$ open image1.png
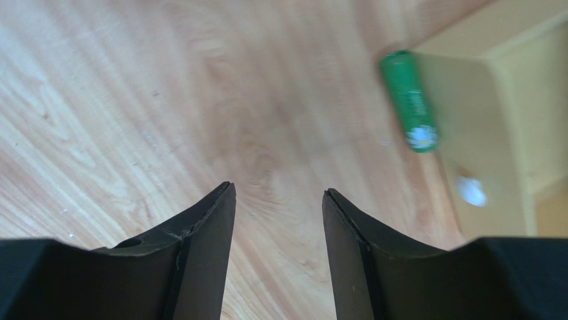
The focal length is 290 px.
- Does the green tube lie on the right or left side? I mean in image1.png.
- Right.
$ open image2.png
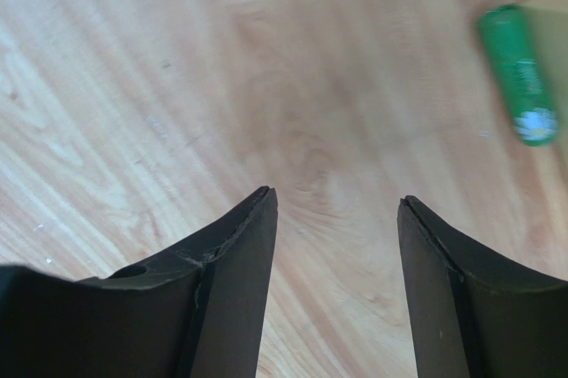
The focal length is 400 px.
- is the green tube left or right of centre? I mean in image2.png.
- Right.
